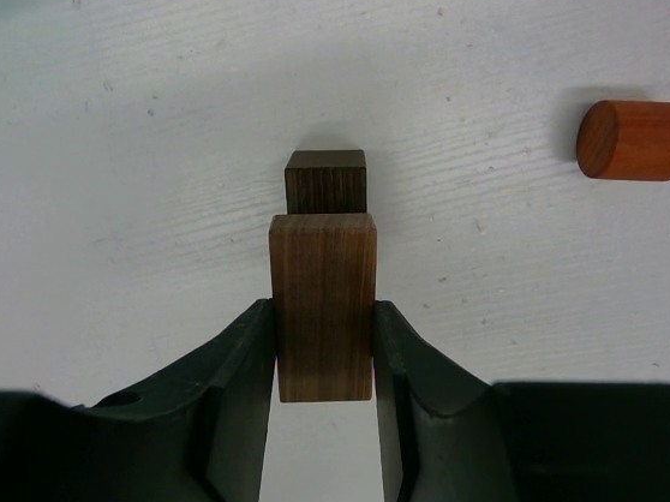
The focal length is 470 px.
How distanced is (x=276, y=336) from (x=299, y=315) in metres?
0.011

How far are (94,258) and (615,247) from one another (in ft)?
0.782

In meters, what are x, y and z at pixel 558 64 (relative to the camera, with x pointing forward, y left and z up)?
(0.178, -0.087, 0.072)

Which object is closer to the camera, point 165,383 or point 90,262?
point 165,383

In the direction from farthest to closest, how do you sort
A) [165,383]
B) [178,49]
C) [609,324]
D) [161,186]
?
1. [609,324]
2. [161,186]
3. [178,49]
4. [165,383]

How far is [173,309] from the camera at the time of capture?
227 mm

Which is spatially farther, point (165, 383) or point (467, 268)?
point (467, 268)

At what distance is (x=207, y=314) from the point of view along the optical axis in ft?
0.747

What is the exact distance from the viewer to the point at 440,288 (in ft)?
0.716

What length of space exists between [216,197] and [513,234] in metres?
0.131

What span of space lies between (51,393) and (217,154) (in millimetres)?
164

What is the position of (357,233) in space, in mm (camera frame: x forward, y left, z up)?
(133, -6, 5)

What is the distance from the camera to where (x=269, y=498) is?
27.9 centimetres

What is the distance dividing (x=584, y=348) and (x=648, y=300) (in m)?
0.038

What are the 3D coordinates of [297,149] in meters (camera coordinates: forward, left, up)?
(0.194, 0.016, 0.042)

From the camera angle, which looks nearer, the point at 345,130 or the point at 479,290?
the point at 345,130

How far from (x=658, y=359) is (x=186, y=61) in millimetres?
261

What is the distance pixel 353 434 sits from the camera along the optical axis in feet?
0.839

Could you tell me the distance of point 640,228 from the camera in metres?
0.203

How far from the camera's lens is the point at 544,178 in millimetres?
196

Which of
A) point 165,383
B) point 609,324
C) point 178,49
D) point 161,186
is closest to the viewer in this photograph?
point 165,383

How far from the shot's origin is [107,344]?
236mm

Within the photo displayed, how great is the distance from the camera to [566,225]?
8.02 inches
